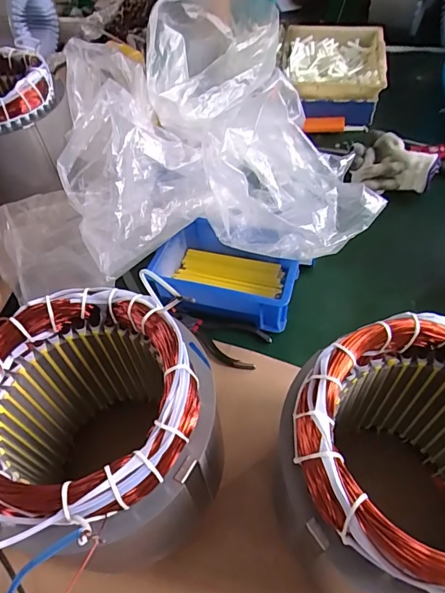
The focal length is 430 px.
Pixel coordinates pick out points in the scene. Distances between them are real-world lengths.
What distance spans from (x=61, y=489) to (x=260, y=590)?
0.192 m

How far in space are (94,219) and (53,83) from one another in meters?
0.236

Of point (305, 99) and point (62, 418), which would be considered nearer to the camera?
point (62, 418)

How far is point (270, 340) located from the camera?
435 mm

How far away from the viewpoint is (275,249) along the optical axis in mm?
401

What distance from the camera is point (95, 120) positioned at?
468mm

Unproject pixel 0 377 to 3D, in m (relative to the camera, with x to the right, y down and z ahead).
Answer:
(-0.139, 0.051, 0.267)

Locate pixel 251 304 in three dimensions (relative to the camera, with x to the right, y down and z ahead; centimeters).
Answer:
(2.8, 0.7, 41.3)

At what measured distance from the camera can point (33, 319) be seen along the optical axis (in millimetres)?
270

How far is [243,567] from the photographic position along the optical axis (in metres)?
0.319

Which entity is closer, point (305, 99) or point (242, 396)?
point (242, 396)

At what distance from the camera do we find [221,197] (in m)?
0.426

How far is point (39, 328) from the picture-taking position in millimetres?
277

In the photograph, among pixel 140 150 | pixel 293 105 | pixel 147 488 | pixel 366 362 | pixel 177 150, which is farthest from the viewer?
pixel 293 105

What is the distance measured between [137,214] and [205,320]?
0.421 feet

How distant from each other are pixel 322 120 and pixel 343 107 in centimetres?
3.4

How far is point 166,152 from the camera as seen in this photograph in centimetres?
41.9

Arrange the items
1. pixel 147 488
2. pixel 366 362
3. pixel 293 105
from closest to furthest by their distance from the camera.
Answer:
pixel 147 488 → pixel 366 362 → pixel 293 105

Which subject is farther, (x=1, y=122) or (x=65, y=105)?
(x=65, y=105)

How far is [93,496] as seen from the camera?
200 mm

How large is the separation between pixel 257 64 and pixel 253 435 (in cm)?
44.1

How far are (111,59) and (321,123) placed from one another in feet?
1.037

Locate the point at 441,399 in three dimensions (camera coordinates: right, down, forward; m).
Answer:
(0.144, 0.068, 0.281)
